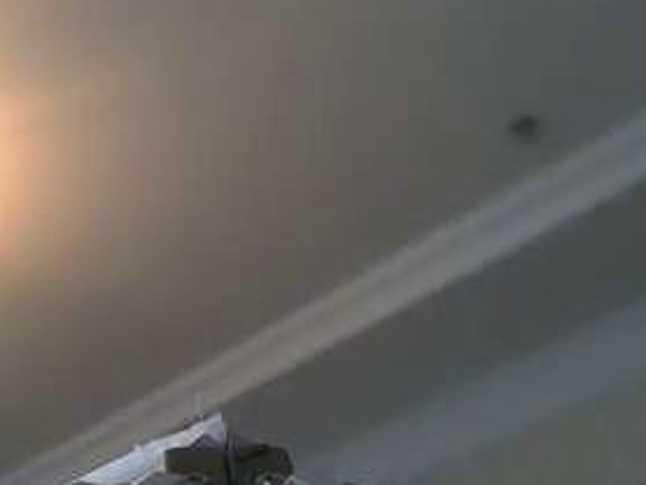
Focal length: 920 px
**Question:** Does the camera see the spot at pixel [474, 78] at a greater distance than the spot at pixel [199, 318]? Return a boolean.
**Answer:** False

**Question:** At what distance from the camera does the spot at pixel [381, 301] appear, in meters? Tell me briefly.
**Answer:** Around 3.0 m.

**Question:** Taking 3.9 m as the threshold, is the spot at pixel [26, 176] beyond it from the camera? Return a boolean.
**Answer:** False

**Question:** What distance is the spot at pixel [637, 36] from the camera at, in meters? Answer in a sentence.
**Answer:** The camera is 2.4 m from the spot at pixel [637, 36].

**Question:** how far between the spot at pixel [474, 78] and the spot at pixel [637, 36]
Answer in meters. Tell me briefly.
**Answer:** Just about 0.4 m.

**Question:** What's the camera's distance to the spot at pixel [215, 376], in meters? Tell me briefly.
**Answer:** Depth: 3.2 m.

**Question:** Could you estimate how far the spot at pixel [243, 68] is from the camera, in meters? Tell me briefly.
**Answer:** Estimated at 2.1 m.

